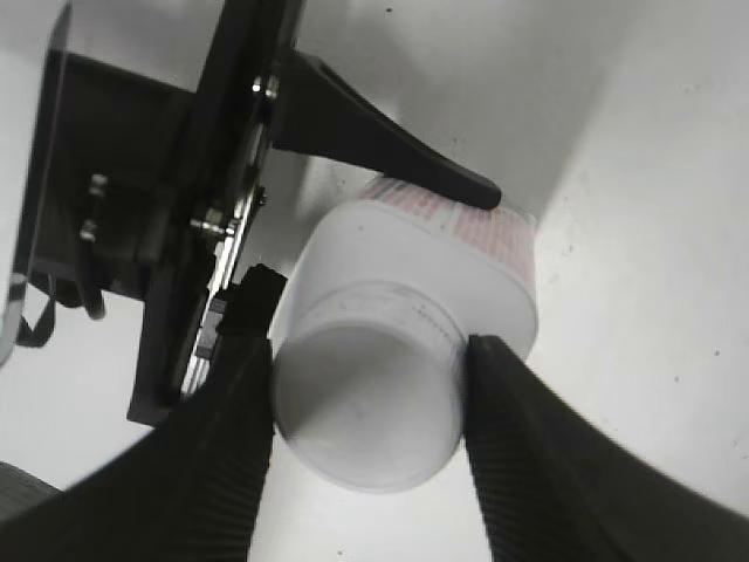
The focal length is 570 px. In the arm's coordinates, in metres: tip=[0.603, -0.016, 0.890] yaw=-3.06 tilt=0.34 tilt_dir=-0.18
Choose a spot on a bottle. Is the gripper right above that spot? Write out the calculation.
Bottle: pixel (468, 264)
Going straight down, the gripper lands at: (371, 380)
Gap right in the image ≈ 0.017 m
Gap up in the image ≈ 0.023 m
Image right, in the arm's axes = (cos(yaw), sin(yaw)) = (cos(-3.06), sin(-3.06)) = (-0.997, -0.082)
Image up, in the arm's axes = (-sin(yaw), cos(yaw)) = (0.082, -0.997)
Move = gap right · image right + gap up · image up = 0.017 · (-0.997, -0.082) + 0.023 · (0.082, -0.997) = (-0.015, -0.024) m
Target = tip + move = (0.603, -0.016) + (-0.015, -0.024) = (0.588, -0.040) m
Distance to move = √((-0.015)² + (-0.024)²) = 0.028 m
Lined up (within 0.02 m)? 0.028 ≥ 0.02, so no
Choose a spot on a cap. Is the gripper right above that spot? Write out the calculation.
Cap: pixel (364, 408)
Going straight down, the gripper lands at: (371, 380)
Gap right in the image ≈ 0.004 m
Gap up in the image ≈ 0.005 m, ignoring height (the point only appears below the landing spot because of the viewpoint)
Image right, in the arm's axes = (cos(yaw), sin(yaw)) = (cos(-3.06), sin(-3.06)) = (-0.997, -0.082)
Image up, in the arm's axes = (-sin(yaw), cos(yaw)) = (0.082, -0.997)
Move = gap right · image right + gap up · image up = 0.004 · (-0.997, -0.082) + 0.005 · (0.082, -0.997) = (-0.004, -0.005) m
Target = tip + move = (0.603, -0.016) + (-0.004, -0.005) = (0.599, -0.021) m
Distance to move = √((-0.004)² + (-0.005)²) = 0.006 m
Lined up (within 0.02 m)? 0.006 < 0.02, so yes
